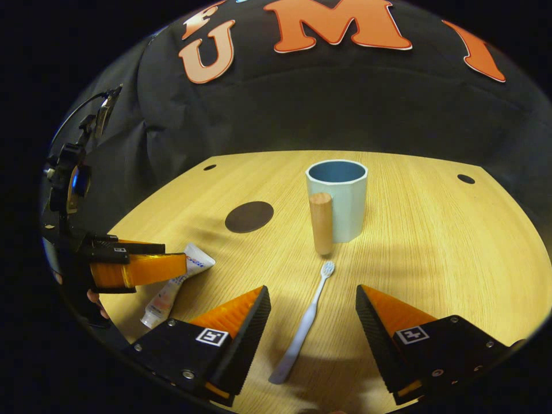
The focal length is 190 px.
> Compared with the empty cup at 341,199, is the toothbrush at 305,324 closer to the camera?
Yes
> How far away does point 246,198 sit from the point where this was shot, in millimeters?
405 mm
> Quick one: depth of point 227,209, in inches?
15.1 in
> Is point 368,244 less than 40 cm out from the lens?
Yes
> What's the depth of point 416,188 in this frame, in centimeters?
30.4 cm
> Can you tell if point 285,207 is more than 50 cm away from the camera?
No
